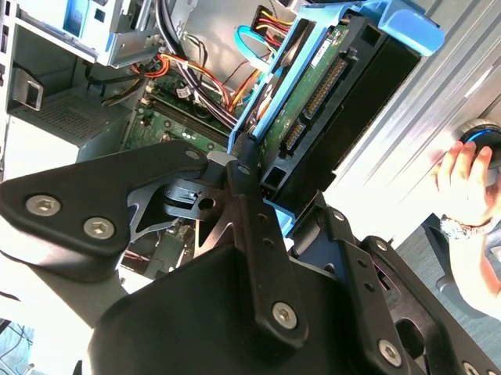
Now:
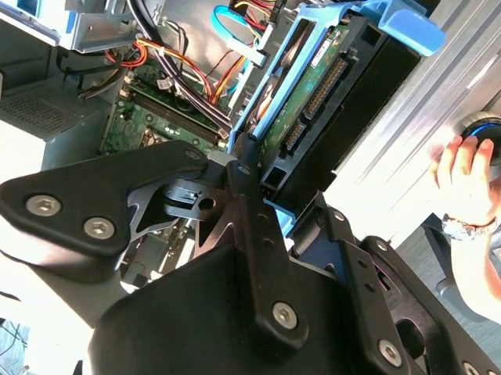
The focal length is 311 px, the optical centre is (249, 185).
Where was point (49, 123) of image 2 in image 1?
[80, 130]
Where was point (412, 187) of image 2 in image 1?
[413, 188]
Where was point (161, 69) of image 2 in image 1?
[180, 78]
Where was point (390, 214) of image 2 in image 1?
[392, 214]
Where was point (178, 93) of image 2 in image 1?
[196, 101]
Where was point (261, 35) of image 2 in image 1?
[276, 51]
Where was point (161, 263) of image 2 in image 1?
[178, 260]
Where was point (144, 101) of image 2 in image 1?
[163, 108]
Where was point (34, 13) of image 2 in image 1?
[77, 35]
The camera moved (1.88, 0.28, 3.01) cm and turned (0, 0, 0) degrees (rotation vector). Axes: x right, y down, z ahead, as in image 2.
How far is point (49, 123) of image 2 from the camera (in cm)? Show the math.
Same point in image 1: (80, 130)
Lens distortion: small
Without the rotation = (80, 130) rotated by (0, 0, 0) degrees = (80, 130)
Disparity in x = 80 - 49 = 31 px
Pixels from centre = 80 - 249 = -169 px
Depth = (focal length * move right - pixels from centre * move ahead) / disparity = (311 * 1.88 - (-169) * 3.01) / 31 = (584.68 - (-508.69)) / 31 = 1093.37 / 31 = 35.3 cm
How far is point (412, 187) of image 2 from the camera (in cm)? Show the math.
Same point in image 1: (413, 188)
Lens distortion: small
Without the rotation = (413, 188) rotated by (0, 0, 0) degrees = (413, 188)
Disparity in x = 413 - 412 = 1 px, too small to triangulate
Estimated depth: about 48.8 cm
